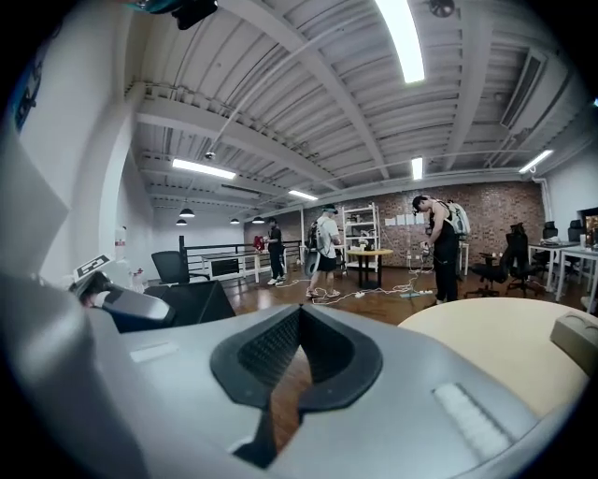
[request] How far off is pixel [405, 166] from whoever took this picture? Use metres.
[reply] 3.112 metres
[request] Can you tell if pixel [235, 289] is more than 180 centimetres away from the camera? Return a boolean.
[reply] true
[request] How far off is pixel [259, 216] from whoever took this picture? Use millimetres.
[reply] 5555 millimetres
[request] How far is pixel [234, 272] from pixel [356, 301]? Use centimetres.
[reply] 337.8 centimetres
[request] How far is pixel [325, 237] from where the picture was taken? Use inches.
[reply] 82.0 inches
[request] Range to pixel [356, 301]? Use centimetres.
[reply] 207.0 centimetres
